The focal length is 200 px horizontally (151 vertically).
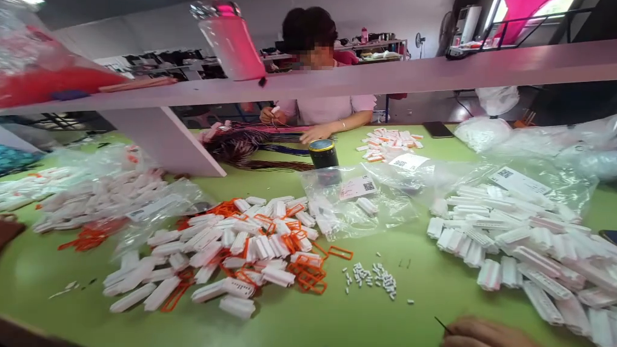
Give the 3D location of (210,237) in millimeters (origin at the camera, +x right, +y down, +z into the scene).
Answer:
(-188, 165, 429)

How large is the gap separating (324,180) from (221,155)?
512mm

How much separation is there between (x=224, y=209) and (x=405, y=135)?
0.665 meters

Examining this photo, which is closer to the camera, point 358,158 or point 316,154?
point 316,154

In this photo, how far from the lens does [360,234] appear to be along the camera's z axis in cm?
39.8

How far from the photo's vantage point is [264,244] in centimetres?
39.6

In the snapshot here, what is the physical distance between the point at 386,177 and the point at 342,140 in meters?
0.362

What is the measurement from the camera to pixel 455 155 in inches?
20.92

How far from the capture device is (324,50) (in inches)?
29.55

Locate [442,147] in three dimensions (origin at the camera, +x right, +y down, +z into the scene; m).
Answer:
(0.442, -0.113, 0.594)

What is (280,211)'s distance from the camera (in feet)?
1.549

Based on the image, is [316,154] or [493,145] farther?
[493,145]

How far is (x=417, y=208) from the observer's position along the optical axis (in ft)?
1.328

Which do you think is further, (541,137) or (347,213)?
(541,137)

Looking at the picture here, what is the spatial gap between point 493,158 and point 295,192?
0.564 m

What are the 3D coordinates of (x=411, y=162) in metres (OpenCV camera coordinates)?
(0.236, -0.033, 0.422)

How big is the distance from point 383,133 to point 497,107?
360 mm

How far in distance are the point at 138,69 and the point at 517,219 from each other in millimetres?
3621

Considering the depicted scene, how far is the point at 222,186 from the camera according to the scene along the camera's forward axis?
665 millimetres

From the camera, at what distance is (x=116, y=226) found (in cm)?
59.1

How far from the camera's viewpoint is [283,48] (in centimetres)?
66.2
